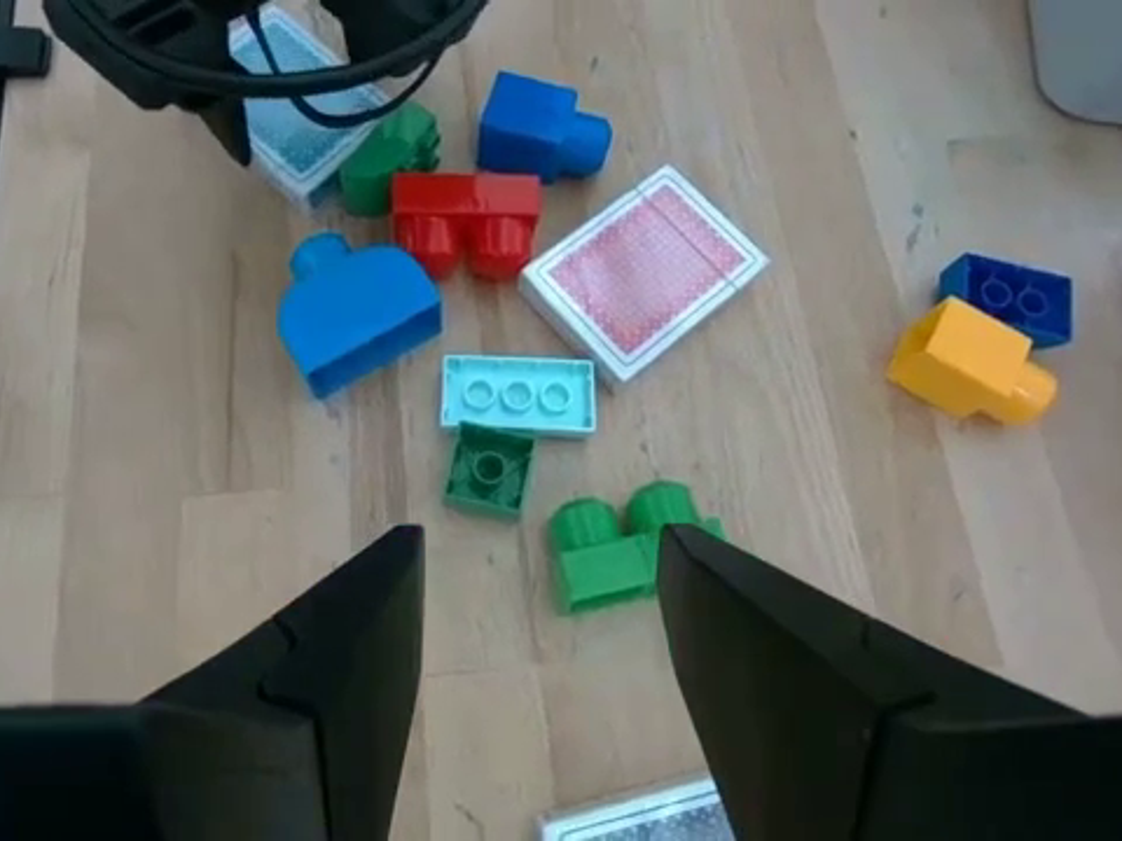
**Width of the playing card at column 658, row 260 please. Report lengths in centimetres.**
6.4 centimetres

